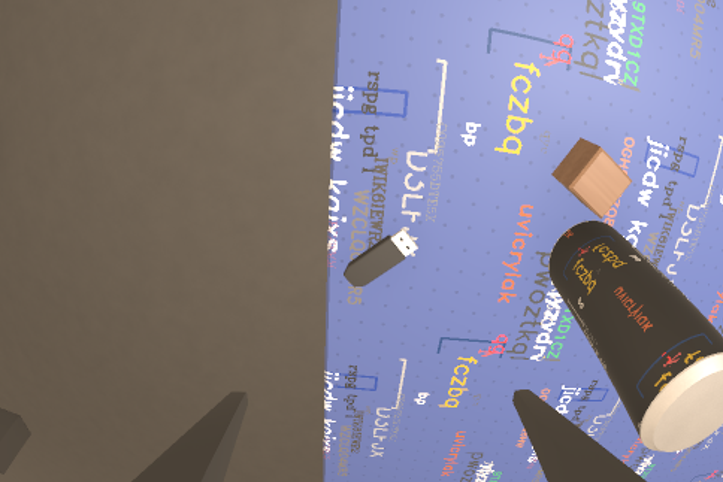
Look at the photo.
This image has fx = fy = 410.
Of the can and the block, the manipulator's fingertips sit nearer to the can.
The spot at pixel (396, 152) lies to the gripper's right.
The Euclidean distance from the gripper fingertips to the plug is 10.3 centimeters.
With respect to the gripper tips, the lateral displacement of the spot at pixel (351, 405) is 1.3 centimeters left.
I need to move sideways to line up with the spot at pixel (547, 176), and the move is 9.6 centimeters right.
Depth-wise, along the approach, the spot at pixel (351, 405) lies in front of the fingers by 13.1 centimeters.
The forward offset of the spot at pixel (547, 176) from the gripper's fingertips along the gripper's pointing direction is 9.0 centimeters.
